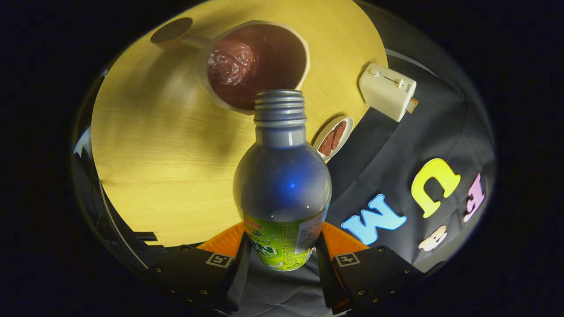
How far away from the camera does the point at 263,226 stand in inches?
3.14

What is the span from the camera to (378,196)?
0.637 meters

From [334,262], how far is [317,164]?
73mm

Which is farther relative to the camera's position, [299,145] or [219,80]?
[219,80]

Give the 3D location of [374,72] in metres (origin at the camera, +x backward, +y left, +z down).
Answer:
(-0.275, -0.259, -0.308)

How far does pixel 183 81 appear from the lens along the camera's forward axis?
4.73 inches

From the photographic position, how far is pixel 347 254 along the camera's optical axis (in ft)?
0.232

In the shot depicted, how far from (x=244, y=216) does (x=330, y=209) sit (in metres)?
0.788

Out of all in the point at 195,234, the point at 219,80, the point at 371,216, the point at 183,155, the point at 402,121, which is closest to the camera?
the point at 219,80

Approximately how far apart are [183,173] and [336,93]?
0.434 meters

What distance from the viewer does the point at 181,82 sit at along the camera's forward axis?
0.119 metres

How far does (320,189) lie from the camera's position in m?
0.079

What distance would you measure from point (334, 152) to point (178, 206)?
593 millimetres

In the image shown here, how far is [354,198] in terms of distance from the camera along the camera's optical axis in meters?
0.705

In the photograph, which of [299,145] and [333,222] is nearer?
[299,145]

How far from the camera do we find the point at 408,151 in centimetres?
54.4

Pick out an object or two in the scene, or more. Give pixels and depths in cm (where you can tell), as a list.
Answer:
- desk (154, 154)
- bottle (282, 185): 7.1 cm
- white toaster (387, 90): 27.2 cm
- cup (257, 66)
- round dark coaster (172, 30)
- small oval dish (333, 136): 48.2 cm

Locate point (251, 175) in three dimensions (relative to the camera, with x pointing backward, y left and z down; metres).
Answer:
(-0.076, 0.019, 0.007)
